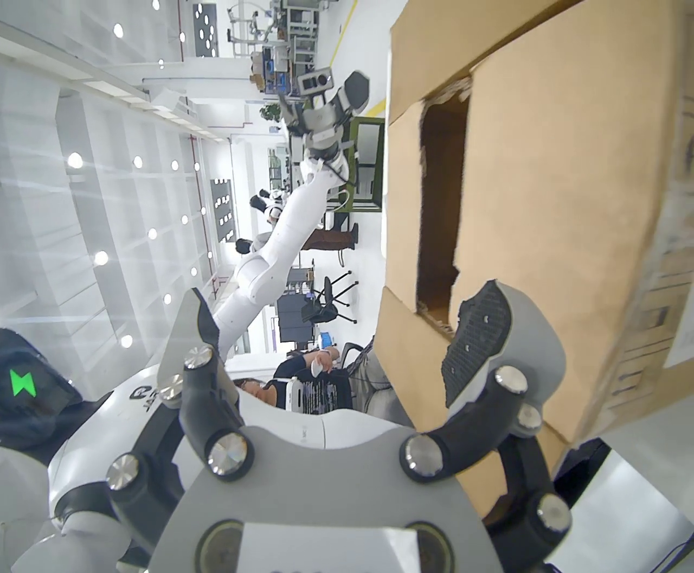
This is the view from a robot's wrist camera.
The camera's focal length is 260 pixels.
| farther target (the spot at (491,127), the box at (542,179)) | the spot at (491,127) |
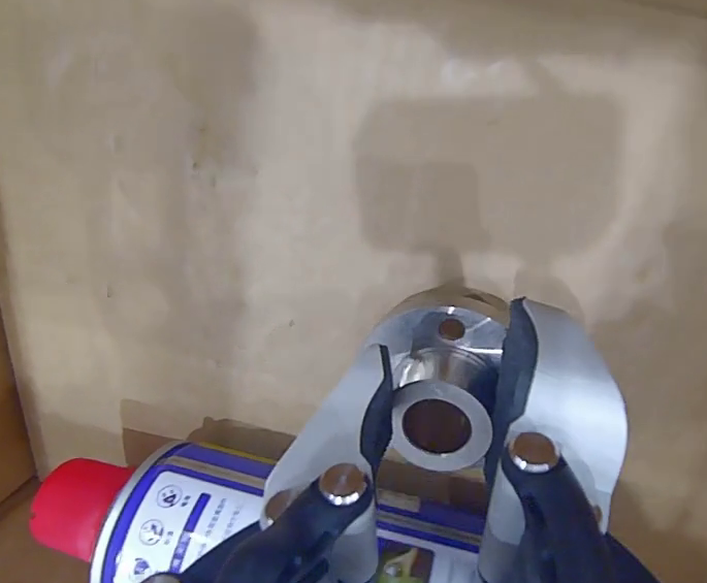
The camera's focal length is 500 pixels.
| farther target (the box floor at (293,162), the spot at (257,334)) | the spot at (257,334) |
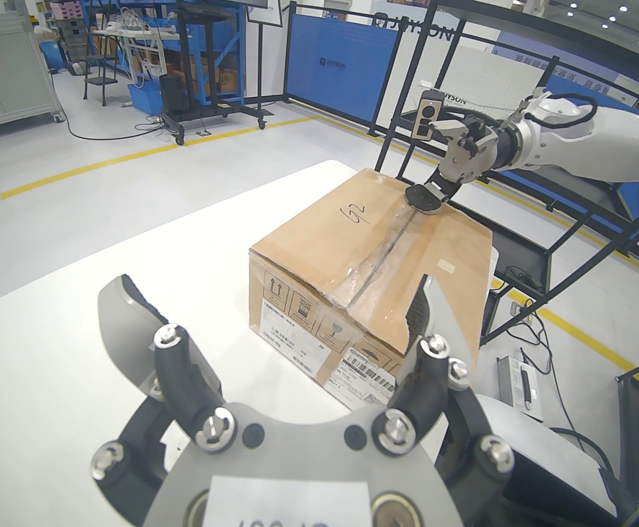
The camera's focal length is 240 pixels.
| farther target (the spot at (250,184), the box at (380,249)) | the spot at (250,184) |
